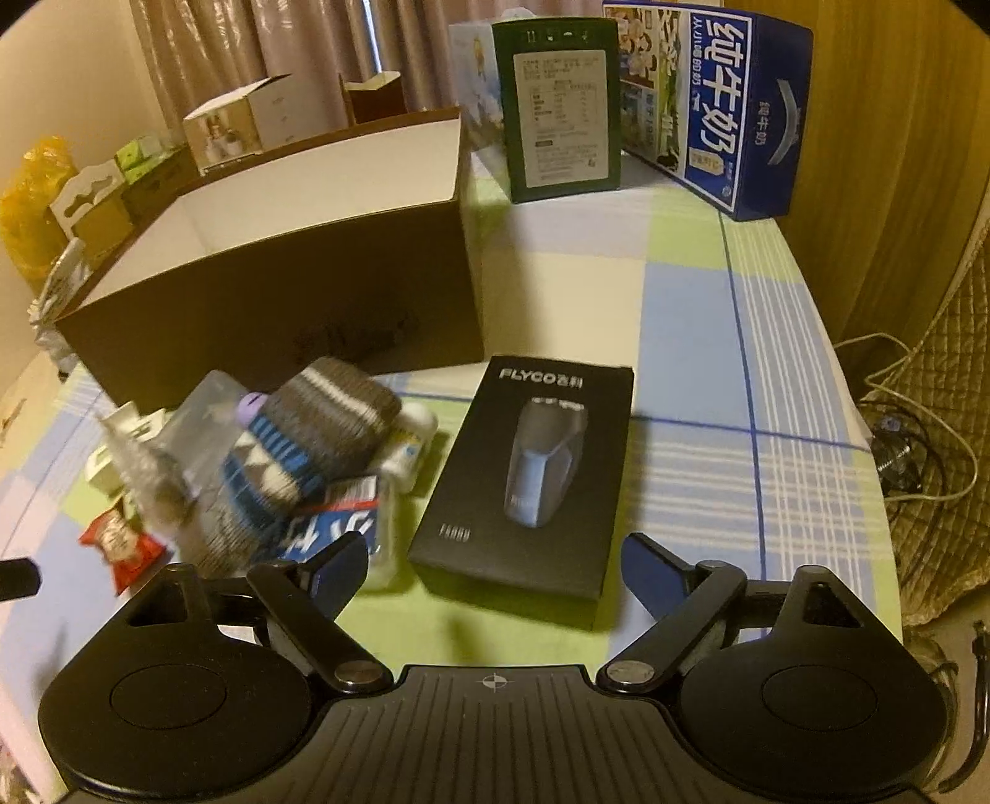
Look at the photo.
To get the red snack packet at (125, 548) sliding toward the bottle at (396, 459), which side of it do I hit, left or right, camera view?
Answer: left
Which way, right or left, should you tell someone standing behind the camera and facing the same way to turn so the brown box at (331, 243) is straight ahead?
Answer: left
